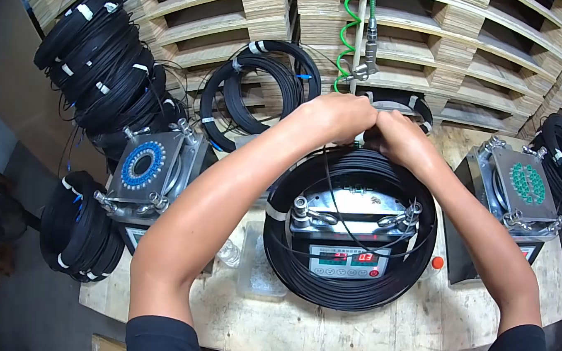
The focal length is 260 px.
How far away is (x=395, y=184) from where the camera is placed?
0.352 meters

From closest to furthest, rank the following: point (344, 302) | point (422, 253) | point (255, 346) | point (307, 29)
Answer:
point (422, 253), point (344, 302), point (255, 346), point (307, 29)

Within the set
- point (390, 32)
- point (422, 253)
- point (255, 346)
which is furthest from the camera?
point (390, 32)

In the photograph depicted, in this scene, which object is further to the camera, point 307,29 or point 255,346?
point 307,29

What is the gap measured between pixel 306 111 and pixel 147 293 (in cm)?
25.3

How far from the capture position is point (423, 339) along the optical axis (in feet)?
1.485

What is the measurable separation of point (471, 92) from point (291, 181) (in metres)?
0.879

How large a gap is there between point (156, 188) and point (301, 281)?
33.5cm

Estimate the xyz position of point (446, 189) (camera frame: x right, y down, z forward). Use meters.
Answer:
(0.207, 0.013, 0.270)

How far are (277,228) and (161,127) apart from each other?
0.574 meters

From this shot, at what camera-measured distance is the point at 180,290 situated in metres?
0.222

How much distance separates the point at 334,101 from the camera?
30.0 cm

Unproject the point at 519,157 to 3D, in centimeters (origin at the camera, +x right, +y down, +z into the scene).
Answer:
(53.8, -6.3, 38.8)

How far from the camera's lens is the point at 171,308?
0.643 ft

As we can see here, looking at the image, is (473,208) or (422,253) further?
(422,253)

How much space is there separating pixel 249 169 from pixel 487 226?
0.305 metres

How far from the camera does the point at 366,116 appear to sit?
0.321 meters

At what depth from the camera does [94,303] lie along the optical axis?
59.6 centimetres

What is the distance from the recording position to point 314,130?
27.5 cm

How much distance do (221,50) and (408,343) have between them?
3.484 ft

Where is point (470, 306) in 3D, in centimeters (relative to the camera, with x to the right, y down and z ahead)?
(50.2, 33.9, 46.8)

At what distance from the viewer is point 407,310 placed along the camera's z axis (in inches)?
19.82
